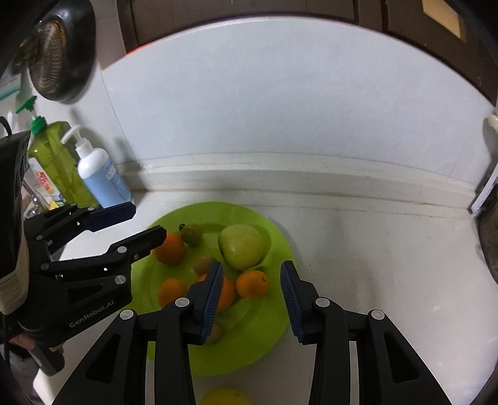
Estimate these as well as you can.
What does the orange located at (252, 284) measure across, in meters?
0.033m

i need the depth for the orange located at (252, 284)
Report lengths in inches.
6.8in

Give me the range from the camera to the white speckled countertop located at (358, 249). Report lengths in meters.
0.220m

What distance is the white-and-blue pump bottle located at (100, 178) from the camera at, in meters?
0.222m

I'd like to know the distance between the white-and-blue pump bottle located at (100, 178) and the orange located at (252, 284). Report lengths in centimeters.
26.7cm

